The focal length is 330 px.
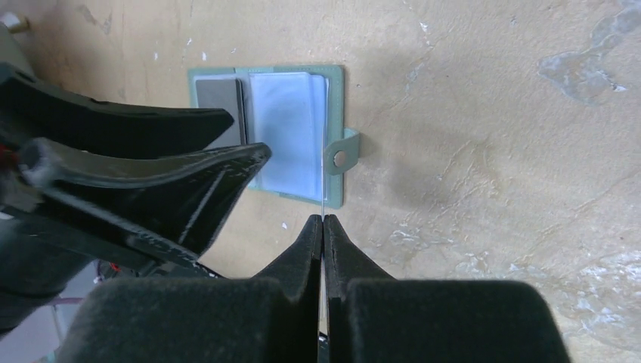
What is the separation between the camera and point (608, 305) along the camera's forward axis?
0.584 feet

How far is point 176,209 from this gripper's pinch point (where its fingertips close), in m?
0.084

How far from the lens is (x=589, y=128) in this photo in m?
0.161

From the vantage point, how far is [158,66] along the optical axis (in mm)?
323

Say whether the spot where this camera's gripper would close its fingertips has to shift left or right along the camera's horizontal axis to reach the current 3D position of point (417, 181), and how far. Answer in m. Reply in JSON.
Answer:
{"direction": "right", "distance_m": 0.061}

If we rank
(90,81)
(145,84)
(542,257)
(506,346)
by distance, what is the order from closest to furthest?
1. (506,346)
2. (542,257)
3. (145,84)
4. (90,81)

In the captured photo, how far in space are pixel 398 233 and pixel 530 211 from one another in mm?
83

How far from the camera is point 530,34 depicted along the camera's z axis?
0.163 metres

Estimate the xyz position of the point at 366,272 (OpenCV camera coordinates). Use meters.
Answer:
(0.010, 0.021, 0.082)

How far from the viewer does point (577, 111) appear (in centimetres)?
16.1

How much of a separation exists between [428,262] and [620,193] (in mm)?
113

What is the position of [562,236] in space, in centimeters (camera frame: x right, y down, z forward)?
(13.1, 2.7, 18.0)

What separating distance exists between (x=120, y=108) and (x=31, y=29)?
419mm

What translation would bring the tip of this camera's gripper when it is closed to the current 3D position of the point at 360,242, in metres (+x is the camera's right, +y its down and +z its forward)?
(0.028, 0.027, 0.105)

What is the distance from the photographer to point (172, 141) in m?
0.212

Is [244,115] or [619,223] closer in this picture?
[619,223]

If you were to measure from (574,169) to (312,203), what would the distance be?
17.2cm

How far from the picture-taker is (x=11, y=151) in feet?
0.415

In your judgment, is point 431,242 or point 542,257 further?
point 431,242

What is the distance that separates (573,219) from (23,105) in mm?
282

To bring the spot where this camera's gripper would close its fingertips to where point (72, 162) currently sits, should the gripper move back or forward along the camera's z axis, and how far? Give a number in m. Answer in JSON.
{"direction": "back", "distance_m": 0.029}

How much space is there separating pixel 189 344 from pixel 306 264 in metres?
0.059

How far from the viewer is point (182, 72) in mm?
307

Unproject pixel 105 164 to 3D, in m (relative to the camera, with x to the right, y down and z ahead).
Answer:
(-0.092, -0.009, 0.135)

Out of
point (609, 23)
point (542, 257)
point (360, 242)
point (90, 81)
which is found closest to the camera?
point (609, 23)

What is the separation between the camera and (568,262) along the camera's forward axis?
182mm
